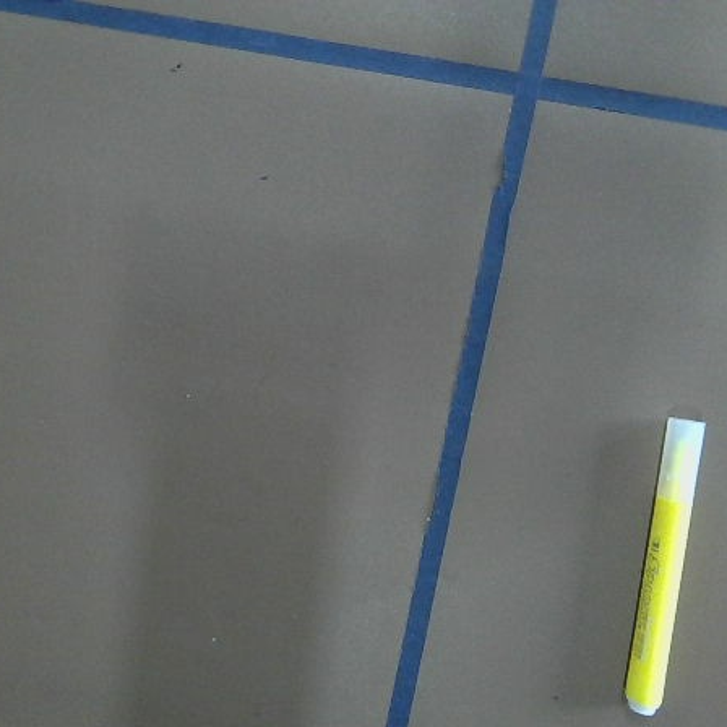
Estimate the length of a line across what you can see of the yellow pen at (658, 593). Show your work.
True size ≈ 13.4 cm
Edge pixels: (640, 712), (686, 419)
Size in pixels = sqrt((686 - 640)^2 + (712 - 419)^2) = 297 px
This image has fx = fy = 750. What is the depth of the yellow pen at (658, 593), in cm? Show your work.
Distance = focal length * true size / size in pixels = 750 * 13.4 / 297 = 33.8 cm
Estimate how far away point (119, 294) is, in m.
0.353
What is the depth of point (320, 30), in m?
0.340
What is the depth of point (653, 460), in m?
0.338
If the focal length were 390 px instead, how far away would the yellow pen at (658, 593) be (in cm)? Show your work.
Distance = focal length * true size / size in pixels = 390 * 13.4 / 297 = 17.6 cm
